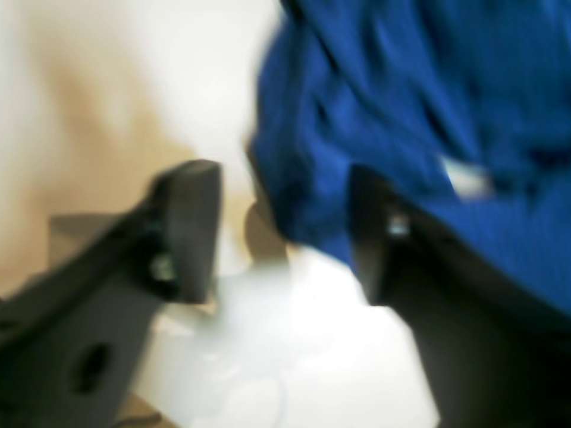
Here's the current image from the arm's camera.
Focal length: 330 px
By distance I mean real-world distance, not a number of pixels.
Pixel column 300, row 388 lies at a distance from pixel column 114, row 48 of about 18.6 cm.
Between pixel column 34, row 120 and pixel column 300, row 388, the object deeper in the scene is pixel column 300, row 388.
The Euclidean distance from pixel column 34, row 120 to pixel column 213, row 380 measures 14.6 cm.
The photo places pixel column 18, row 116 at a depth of 13.9 cm.
